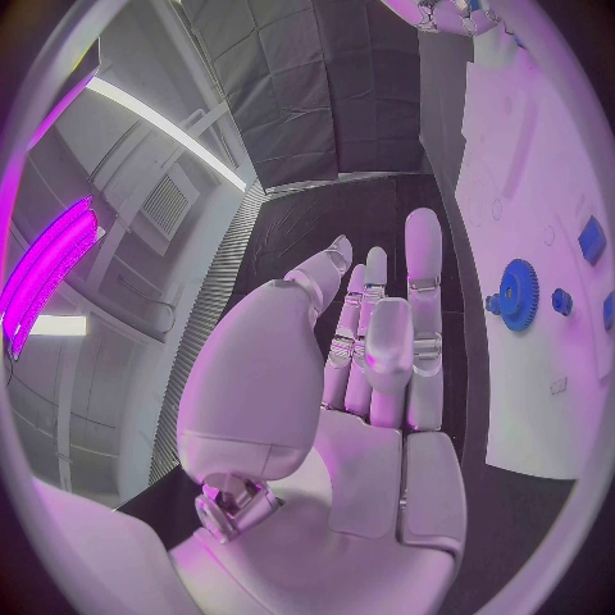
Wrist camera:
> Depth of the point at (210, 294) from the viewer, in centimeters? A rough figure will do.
126
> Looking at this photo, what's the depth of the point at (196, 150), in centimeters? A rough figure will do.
110
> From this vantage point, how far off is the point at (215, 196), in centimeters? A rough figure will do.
194
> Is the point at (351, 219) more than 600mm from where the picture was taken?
yes
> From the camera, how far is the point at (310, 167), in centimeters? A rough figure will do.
121
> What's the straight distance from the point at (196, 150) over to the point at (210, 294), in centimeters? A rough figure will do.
107
